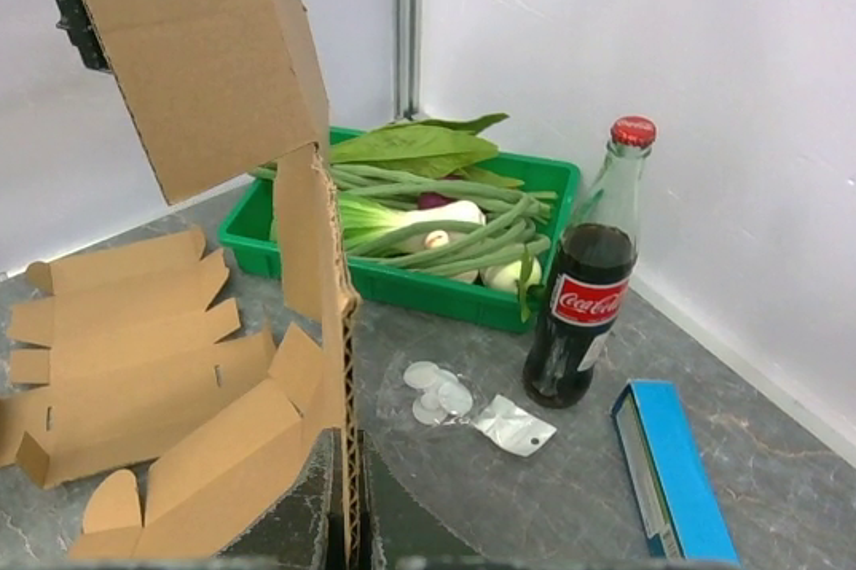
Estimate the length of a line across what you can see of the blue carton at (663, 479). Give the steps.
True span ≈ 5.6 cm
Opposite edges: (635, 490), (702, 465)
Apparent span = √((702 − 635)² + (490 − 465)²) = 72 px
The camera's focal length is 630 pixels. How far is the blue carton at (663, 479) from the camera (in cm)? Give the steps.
Depth = focal length × true span ÷ apparent span = 630 × 5.6 ÷ 72 = 49.0 cm
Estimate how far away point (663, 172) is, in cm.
64.1
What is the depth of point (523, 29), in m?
0.725
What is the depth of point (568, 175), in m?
0.729
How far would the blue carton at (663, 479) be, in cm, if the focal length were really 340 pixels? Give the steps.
Depth = focal length × true span ÷ apparent span = 340 × 5.6 ÷ 72 = 26.4 cm
